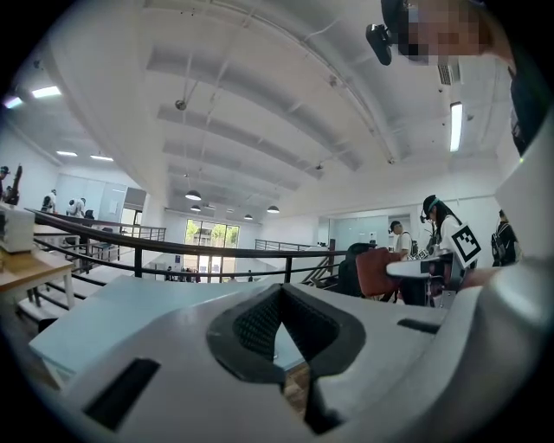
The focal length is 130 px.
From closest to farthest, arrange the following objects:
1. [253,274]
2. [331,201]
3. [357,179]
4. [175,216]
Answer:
[253,274] < [357,179] < [331,201] < [175,216]

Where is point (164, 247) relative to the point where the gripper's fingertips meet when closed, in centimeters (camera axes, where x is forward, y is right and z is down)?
(69.0, -87.3, 16.1)

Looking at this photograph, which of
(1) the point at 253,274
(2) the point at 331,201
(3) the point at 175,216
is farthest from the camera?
(3) the point at 175,216

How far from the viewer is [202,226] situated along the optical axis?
6454 mm

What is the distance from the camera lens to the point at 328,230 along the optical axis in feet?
19.195

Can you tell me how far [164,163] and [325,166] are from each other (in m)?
6.011

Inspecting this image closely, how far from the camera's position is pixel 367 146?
2.949 metres

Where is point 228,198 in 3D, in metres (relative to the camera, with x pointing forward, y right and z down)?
(6.800, -2.649, -1.106)

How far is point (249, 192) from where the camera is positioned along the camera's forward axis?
6.225 meters

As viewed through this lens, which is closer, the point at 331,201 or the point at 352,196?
the point at 352,196

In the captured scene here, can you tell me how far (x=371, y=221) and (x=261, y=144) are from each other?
5.153 metres

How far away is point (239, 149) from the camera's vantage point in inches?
152.06

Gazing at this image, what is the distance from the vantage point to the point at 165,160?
374.6cm

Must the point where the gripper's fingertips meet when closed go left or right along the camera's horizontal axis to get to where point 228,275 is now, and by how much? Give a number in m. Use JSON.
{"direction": "left", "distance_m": 0.449}

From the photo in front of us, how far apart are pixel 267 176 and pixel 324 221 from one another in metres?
3.285

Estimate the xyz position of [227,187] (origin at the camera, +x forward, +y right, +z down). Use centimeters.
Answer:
(578.9, -236.0, -147.7)

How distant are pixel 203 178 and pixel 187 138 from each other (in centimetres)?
209.6

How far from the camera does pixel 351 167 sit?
3.815 m

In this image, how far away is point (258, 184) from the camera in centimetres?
586.5

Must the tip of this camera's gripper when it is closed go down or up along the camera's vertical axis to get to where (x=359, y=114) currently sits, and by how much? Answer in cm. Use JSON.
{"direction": "up", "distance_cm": 208.9}

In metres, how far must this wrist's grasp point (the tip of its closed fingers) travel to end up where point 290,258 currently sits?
1.453

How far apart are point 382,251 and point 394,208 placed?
13.949 feet

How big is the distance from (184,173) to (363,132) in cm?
633.8

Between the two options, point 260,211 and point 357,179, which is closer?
point 357,179

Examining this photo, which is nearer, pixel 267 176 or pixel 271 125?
pixel 271 125

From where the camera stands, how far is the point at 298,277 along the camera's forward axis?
11.039 ft

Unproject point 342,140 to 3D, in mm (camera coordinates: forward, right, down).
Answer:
(2990, 1720, -2098)
